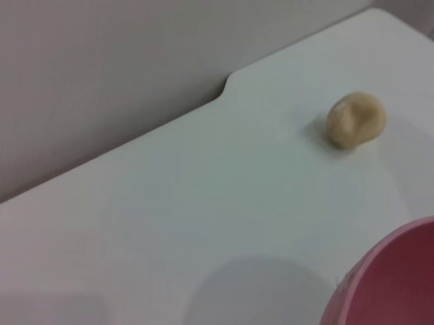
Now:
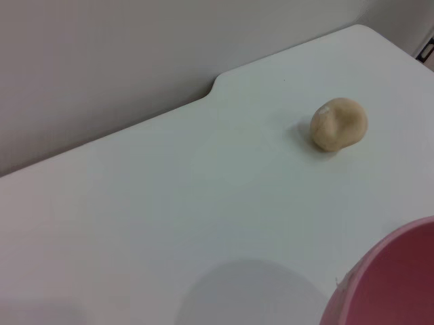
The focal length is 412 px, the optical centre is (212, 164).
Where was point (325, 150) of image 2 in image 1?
[343, 147]
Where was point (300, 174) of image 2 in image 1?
[317, 174]
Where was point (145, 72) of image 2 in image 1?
[154, 79]
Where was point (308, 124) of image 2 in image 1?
[323, 120]
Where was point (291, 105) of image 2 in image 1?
[306, 101]
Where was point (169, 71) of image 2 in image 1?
[179, 76]
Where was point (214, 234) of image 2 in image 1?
[232, 243]
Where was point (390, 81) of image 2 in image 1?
[408, 68]
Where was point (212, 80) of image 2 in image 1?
[224, 79]
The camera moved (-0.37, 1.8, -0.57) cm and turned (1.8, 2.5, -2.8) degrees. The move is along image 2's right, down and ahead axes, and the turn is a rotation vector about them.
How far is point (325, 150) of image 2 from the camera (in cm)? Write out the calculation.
In image 1: (343, 147)
Lens distortion: small
Corrected for the turn = (343, 147) rotated by (-1.8, -2.5, 2.8) degrees = (324, 166)
Disparity in y = 166 - 150 = 16 px
Pixels from centre = 166 - 164 = 2 px
Depth = (focal length * move down - pixels from centre * move ahead) / disparity = (412 * 1.8 - 2 * (-0.57)) / 16 = (741.6 - (-1.14)) / 16 = 742.74 / 16 = 46.4 cm
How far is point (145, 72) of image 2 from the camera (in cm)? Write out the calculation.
In image 1: (154, 79)
Lens distortion: small
Corrected for the turn = (154, 79) rotated by (-1.8, -2.5, 2.8) degrees = (140, 89)
Disparity in y = 89 - 72 = 17 px
Pixels from centre = 89 - 164 = -75 px
Depth = (focal length * move down - pixels from centre * move ahead) / disparity = (412 * 1.8 - (-75) * (-0.57)) / 17 = (741.6 - 42.75) / 17 = 698.85 / 17 = 41.1 cm
